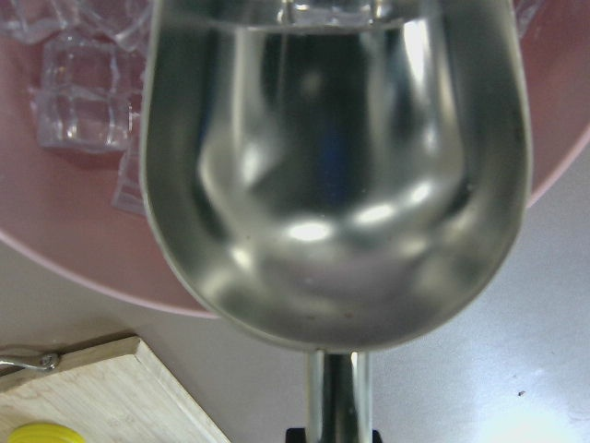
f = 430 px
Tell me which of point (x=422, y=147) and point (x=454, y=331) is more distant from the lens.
Point (x=454, y=331).

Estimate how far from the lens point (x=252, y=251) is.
12.4 centimeters.

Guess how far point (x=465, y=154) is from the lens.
12.6 centimeters.

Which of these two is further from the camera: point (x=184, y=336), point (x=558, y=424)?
Point (x=558, y=424).

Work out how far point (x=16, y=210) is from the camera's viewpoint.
13.6 centimeters.

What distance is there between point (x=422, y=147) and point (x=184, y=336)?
23.8 centimeters.

